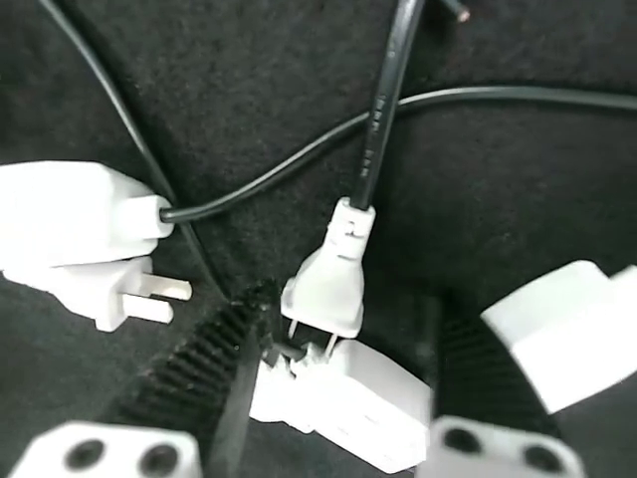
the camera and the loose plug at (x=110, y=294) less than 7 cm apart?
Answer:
no
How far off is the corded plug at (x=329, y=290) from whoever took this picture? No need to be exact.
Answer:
12 cm
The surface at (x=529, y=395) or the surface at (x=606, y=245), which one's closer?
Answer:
the surface at (x=529, y=395)
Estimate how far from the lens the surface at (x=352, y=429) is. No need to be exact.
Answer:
15 cm
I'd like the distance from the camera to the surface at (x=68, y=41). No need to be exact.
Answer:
10 cm
